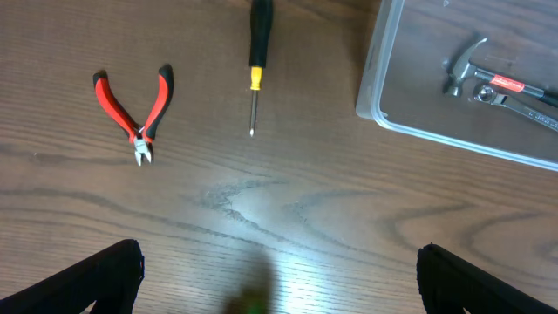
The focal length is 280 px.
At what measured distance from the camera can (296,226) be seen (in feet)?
1.09

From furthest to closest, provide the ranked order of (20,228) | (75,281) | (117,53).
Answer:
(20,228) → (117,53) → (75,281)

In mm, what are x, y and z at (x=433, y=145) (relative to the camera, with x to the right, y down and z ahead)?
(175, -14, 324)

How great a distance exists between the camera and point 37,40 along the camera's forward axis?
30.7 cm

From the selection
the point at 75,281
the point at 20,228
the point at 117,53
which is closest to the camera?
the point at 75,281

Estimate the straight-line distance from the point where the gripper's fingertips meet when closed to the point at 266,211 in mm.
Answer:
238

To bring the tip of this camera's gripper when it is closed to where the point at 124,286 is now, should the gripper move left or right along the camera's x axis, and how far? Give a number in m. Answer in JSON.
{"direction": "left", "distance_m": 0.047}

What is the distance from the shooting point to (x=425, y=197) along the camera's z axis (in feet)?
1.09

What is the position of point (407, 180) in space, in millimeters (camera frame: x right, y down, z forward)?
(147, 27, 328)

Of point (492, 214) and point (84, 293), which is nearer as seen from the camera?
point (84, 293)

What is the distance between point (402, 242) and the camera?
0.34m

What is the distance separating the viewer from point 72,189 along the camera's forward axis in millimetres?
325

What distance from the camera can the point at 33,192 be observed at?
32.4cm

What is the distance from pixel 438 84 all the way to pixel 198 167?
0.944 ft

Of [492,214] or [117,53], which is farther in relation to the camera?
[492,214]

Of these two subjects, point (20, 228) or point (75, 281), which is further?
point (20, 228)

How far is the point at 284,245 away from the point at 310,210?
0.171ft

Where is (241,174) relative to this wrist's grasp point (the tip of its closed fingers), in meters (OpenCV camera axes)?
(-0.044, -0.015, 0.230)

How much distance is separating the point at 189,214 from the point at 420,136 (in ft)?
0.92

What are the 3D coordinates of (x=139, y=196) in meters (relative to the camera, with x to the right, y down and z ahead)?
(-0.164, 0.046, 0.327)

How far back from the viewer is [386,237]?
33.6 cm

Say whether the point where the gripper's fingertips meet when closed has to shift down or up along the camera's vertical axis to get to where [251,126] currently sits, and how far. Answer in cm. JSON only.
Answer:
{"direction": "up", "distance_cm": 6.8}

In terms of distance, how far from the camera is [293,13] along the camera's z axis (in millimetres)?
306

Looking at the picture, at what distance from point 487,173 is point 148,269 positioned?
417mm

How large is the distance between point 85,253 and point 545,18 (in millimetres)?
586

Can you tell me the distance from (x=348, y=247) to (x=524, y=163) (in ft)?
0.75

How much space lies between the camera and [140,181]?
1.065 ft
